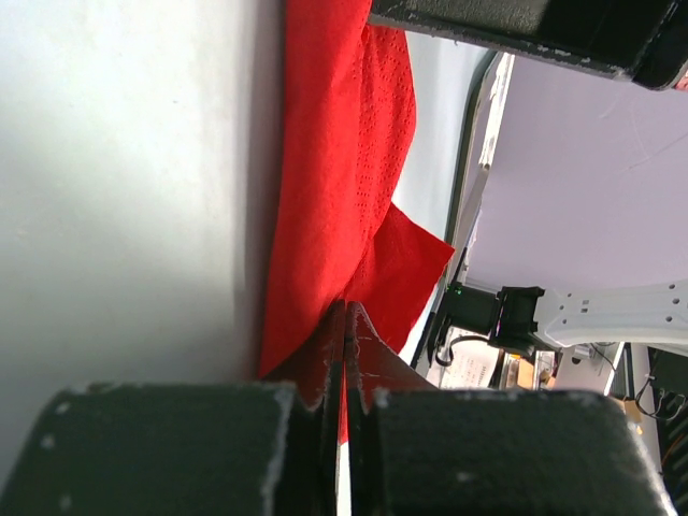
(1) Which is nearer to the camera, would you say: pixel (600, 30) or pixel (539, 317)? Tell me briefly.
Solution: It looks like pixel (600, 30) is nearer.
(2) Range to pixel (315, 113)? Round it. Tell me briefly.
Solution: 11 cm or so.
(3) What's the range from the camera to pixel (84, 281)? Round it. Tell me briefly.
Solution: Approximately 7 cm.
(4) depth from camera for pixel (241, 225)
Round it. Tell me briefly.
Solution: Close to 11 cm.
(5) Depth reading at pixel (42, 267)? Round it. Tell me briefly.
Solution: Its depth is about 6 cm.
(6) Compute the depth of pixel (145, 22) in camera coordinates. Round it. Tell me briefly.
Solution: Pixel (145, 22) sits about 7 cm away.
